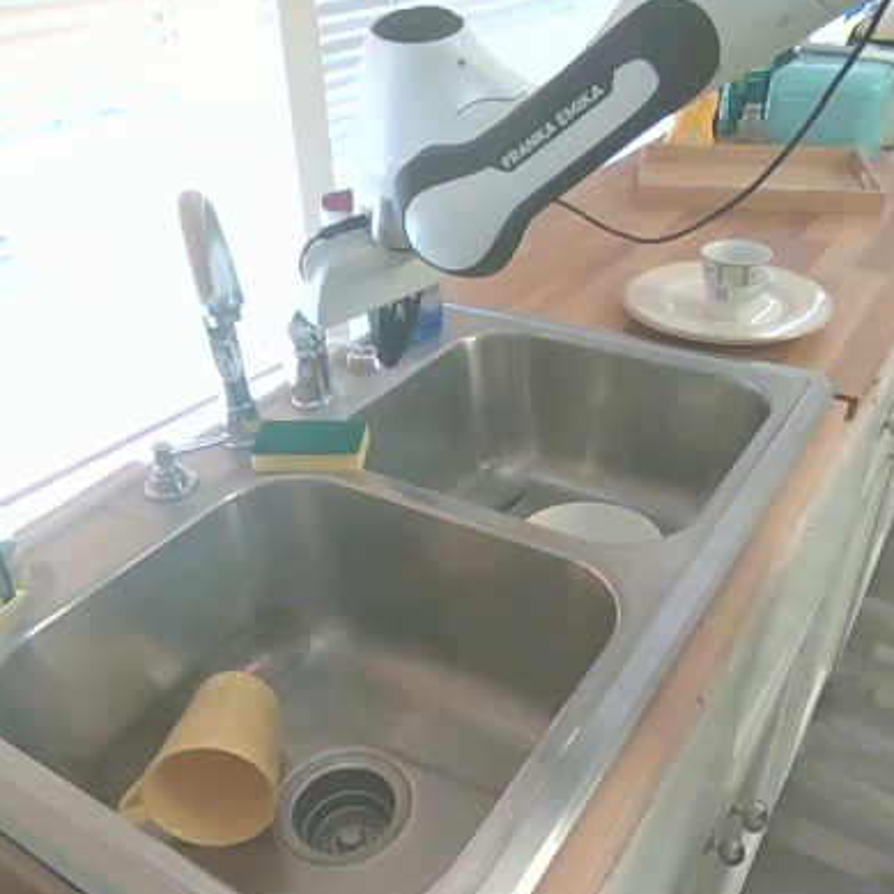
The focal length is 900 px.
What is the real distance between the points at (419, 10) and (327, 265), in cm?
20.7
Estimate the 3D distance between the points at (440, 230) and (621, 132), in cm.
14.2
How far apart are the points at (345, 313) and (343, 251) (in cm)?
6.0
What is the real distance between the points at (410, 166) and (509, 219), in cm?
8.0
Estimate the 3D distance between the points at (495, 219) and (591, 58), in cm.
12.1
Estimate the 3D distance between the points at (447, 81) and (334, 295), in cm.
20.2
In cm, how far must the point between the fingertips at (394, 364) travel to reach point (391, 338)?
5.2
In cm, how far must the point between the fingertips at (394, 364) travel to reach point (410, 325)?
5.9
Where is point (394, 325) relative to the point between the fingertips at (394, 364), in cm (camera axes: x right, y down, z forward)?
0.5, -2.9, -6.0
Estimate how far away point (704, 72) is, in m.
0.533
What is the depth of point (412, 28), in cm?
65.6
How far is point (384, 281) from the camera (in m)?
0.812
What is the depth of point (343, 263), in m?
0.765
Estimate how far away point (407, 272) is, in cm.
82.3
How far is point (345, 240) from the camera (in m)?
0.769
